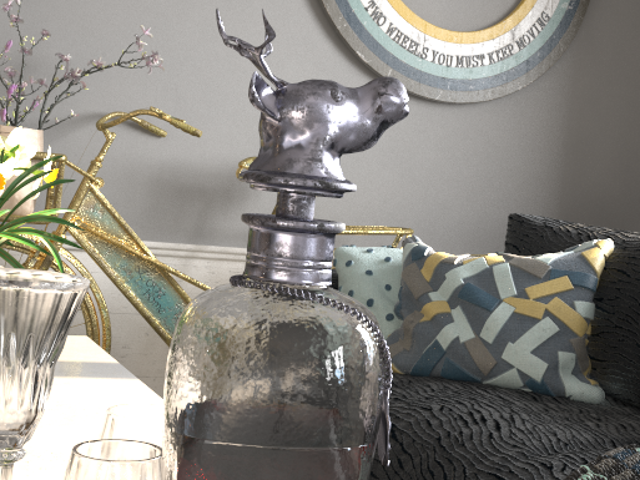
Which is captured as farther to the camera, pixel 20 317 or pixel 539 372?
pixel 539 372

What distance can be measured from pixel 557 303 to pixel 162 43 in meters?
1.52

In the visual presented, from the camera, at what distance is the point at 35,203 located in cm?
300

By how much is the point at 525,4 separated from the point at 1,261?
1.87 m

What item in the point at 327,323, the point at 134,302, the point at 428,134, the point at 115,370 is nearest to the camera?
the point at 327,323

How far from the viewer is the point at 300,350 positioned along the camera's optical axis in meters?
0.70

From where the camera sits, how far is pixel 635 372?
2.30 m

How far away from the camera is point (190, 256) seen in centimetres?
336

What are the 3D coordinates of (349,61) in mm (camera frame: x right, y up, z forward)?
(95, 571, 3515)

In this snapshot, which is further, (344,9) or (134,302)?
(344,9)

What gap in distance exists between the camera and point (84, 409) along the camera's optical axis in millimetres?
1412

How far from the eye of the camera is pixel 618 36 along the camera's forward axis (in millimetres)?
3898

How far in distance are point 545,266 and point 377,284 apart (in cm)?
47

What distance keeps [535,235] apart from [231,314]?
2.16m

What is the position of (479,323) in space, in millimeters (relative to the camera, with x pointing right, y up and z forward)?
(350, -183, 2413)

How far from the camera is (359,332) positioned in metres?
0.72

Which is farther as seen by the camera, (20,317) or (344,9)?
(344,9)

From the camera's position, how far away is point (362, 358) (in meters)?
0.72

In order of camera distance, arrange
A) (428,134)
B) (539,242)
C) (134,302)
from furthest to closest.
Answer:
1. (428,134)
2. (134,302)
3. (539,242)

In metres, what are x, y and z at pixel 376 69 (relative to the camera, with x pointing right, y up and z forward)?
(0.18, 0.55, 3.51)

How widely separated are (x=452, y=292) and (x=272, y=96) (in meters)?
1.78

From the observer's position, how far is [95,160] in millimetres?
3047

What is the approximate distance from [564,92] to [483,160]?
411 mm
